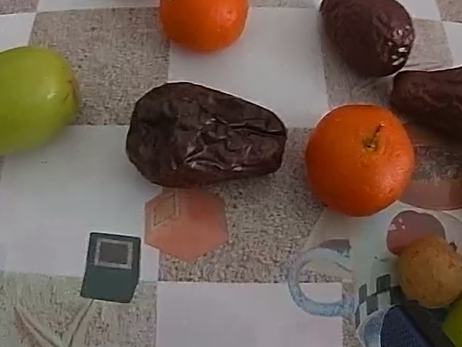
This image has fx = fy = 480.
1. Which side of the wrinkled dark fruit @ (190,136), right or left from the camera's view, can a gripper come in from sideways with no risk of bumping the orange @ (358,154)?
left
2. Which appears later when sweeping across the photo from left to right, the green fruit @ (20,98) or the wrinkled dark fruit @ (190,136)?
the wrinkled dark fruit
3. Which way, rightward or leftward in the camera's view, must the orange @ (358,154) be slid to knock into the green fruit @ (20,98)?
leftward
